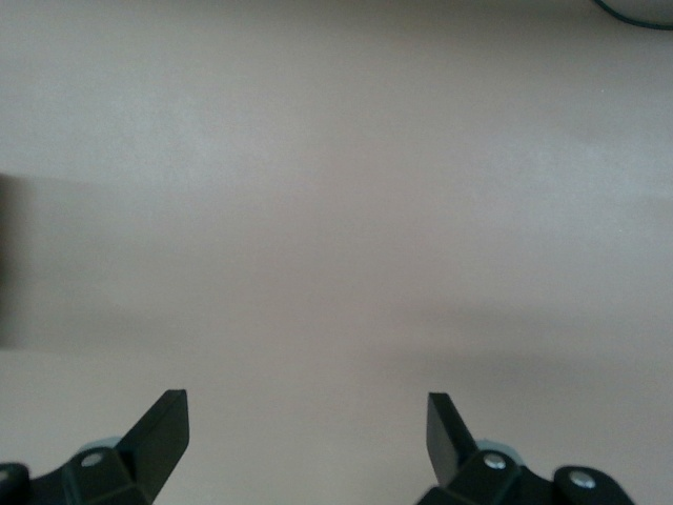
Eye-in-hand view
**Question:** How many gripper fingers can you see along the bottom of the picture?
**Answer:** Two

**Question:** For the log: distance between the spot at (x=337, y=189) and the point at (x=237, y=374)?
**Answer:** approx 301 mm

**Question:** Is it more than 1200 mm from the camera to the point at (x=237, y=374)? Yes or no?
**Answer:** No.

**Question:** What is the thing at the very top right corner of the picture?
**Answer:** It is a thin, dark, curved strip that looks like a cable or an edge.

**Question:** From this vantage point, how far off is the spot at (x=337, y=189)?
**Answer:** Roughly 561 mm.

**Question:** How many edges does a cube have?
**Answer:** 12 edges

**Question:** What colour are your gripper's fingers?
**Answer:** Black

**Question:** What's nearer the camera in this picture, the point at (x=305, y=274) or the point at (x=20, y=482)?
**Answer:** The point at (x=20, y=482), it seems.

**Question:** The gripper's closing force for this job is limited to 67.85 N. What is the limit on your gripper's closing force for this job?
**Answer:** 67.85 N

